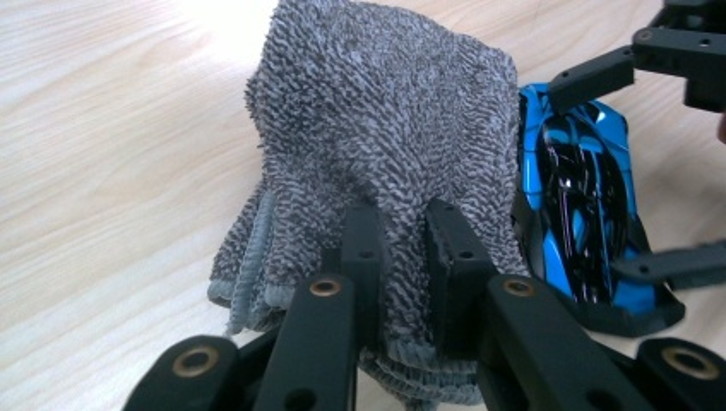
proximity winner the spot at pixel (454, 355) vs the spot at pixel (48, 26): The spot at pixel (454, 355).
depth offset the spot at pixel (53, 333) relative to the bunched grey ribbed microfibre cloth at pixel (386, 110): 6 cm.
depth to the spot at pixel (105, 71): 20 cm.
the spot at pixel (47, 369) depth value: 15 cm.
farther from viewpoint the spot at pixel (610, 242) vs the spot at pixel (240, 28): The spot at pixel (240, 28).
